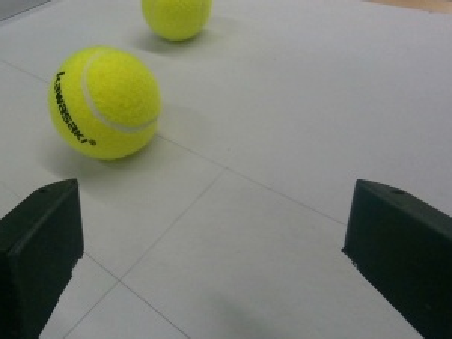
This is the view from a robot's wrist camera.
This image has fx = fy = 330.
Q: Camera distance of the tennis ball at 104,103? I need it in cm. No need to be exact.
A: 17
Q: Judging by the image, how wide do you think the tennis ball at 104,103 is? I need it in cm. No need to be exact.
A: 6
